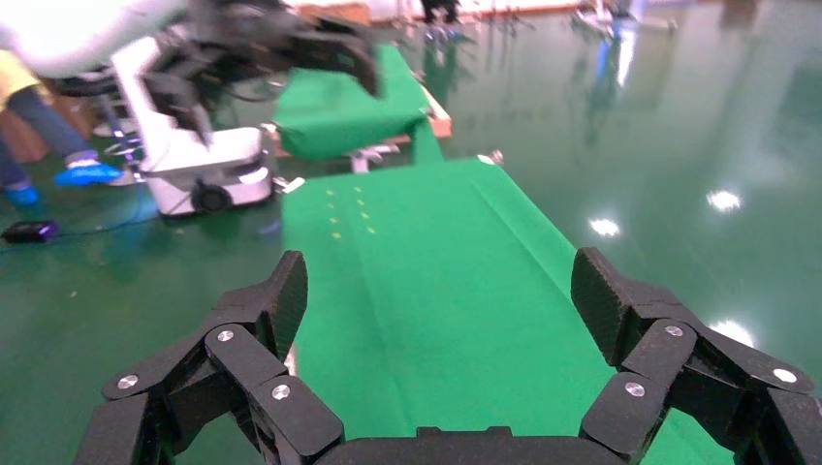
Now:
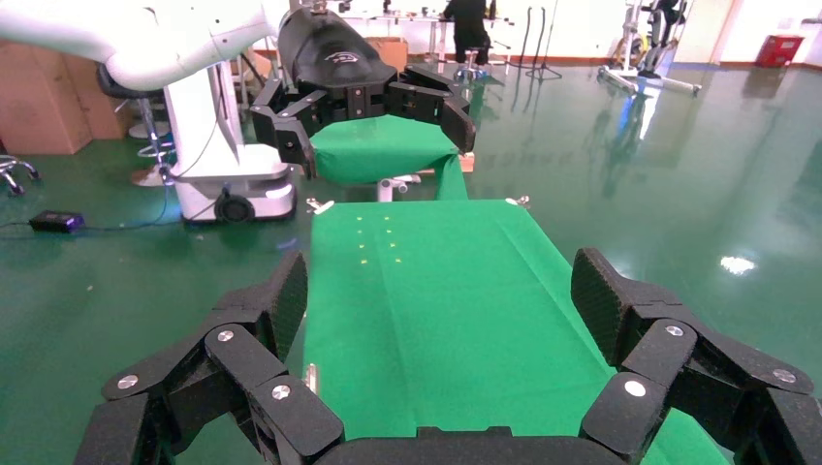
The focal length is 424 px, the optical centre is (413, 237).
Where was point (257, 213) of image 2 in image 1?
[235, 201]
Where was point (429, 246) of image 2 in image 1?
[404, 213]
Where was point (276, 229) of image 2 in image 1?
[256, 214]
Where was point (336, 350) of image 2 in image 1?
[314, 328]
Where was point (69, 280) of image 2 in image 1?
[50, 289]
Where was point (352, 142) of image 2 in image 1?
[319, 117]
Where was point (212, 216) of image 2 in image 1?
[190, 208]
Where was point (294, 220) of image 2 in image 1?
[273, 203]
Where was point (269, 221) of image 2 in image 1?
[249, 207]
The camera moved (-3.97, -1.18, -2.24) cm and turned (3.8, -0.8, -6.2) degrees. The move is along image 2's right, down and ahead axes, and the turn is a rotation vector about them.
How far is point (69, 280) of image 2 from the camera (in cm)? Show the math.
In image 1: (50, 289)
Lens distortion: small
With the camera's turn undone = (50, 289) rotated by (-3.8, 0.8, 6.2) degrees = (53, 278)
Parallax in x = 53 - 69 = -16 px
Pixels from centre = 53 - 413 = -360 px
Depth = (focal length * move right - pixels from centre * move ahead) / parallax = (424 * (-3.97) - (-360) * (-2.24)) / (-16) = (-1683.28 - 806.4) / (-16) = -2489.68 / (-16) = 155.6 cm
